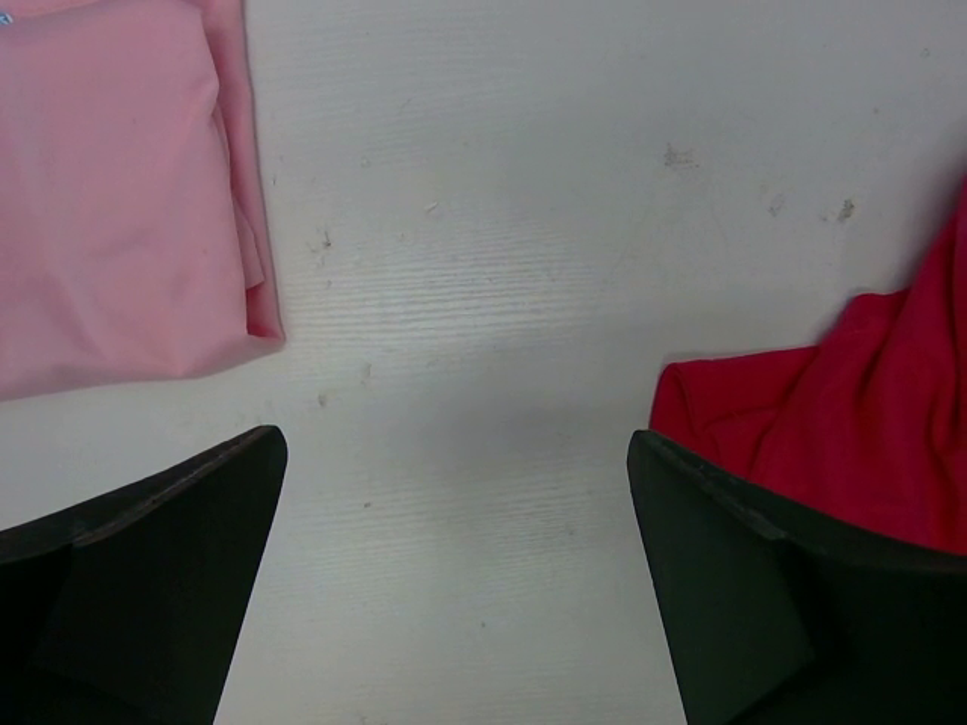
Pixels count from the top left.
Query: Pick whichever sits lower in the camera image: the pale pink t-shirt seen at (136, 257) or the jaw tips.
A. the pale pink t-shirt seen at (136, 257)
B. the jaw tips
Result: B.
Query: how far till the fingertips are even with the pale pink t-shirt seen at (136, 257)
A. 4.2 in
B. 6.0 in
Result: B.
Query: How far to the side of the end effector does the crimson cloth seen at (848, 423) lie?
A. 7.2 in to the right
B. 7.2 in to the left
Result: A.
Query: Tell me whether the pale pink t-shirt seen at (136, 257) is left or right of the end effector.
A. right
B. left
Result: B.
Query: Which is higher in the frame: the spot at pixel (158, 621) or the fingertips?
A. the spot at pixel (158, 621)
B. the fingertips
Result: B.
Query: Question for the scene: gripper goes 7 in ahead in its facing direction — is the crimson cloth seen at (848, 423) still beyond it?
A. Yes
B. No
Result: B.
